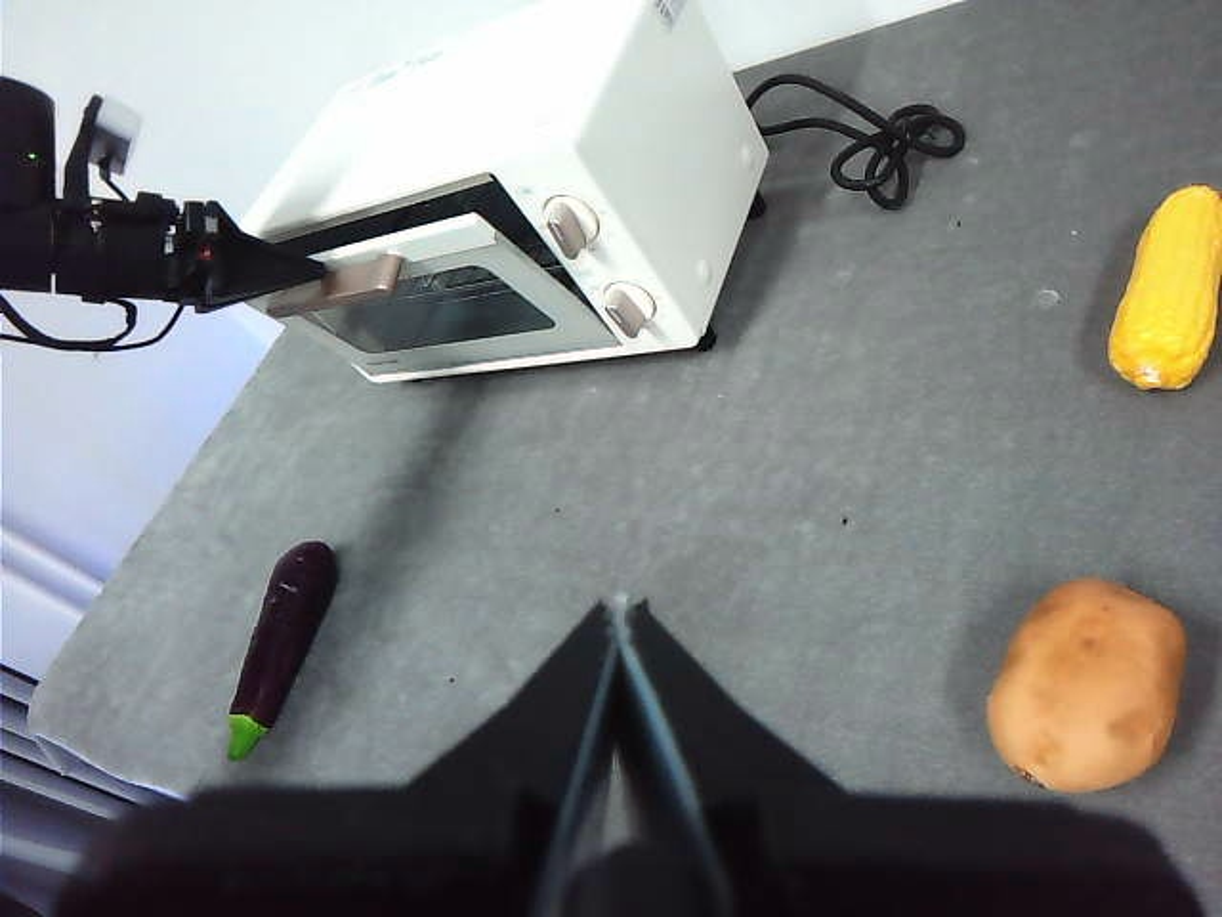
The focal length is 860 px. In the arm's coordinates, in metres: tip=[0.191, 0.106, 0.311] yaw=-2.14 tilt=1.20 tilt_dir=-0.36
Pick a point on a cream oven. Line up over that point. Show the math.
Cream oven: pixel (556, 134)
Where the gripper would land: below the picture
Gap right in the picture ≈ -0.087 m
Gap up in the picture ≈ 0.400 m
Picture right, in the arm's axes = (cos(yaw), sin(yaw)) = (cos(-2.14), sin(-2.14)) = (-0.539, -0.842)
Picture up, in the arm's axes = (-sin(yaw), cos(yaw)) = (0.842, -0.539)
Move = gap right · picture right + gap up · picture up = -0.087 · (-0.539, -0.842) + 0.400 · (0.842, -0.539) = (0.384, -0.142) m
Target = tip + move = (0.191, 0.106) + (0.384, -0.142) = (0.575, -0.036) m
Length of the move = √(0.384² + (-0.142)²) = 0.409 m
Already lined up (within 0.02 m)? 0.409 ≥ 0.02, so no
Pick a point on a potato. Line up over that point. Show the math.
Potato: pixel (1089, 684)
Where the gripper would land: below the picture
Gap right in the picture ≈ 0.076 m
Gap up in the picture ≈ 0.095 m
Picture right, in the arm's axes = (cos(yaw), sin(yaw)) = (cos(-2.14), sin(-2.14)) = (-0.539, -0.842)
Picture up, in the arm's axes = (-sin(yaw), cos(yaw)) = (0.842, -0.539)
Move = gap right · picture right + gap up · picture up = 0.076 · (-0.539, -0.842) + 0.095 · (0.842, -0.539) = (0.039, -0.115) m
Target = tip + move = (0.191, 0.106) + (0.039, -0.115) = (0.230, -0.009) m
Length of the move = √(0.039² + (-0.115)²) = 0.121 m
Already lined up (within 0.02 m)? 0.121 ≥ 0.02, so no
